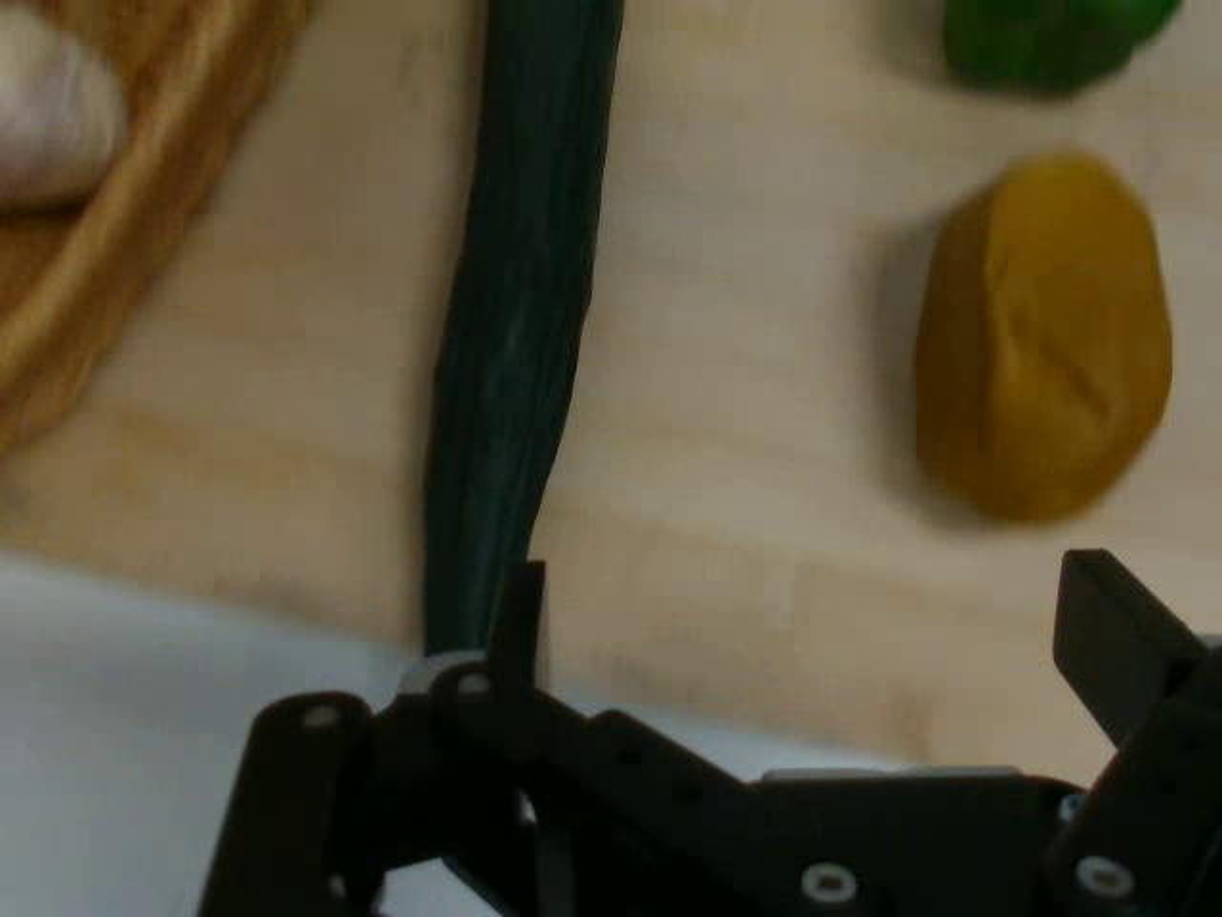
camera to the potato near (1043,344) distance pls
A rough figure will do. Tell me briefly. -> The camera is separated from the potato near (1043,344) by 28 cm.
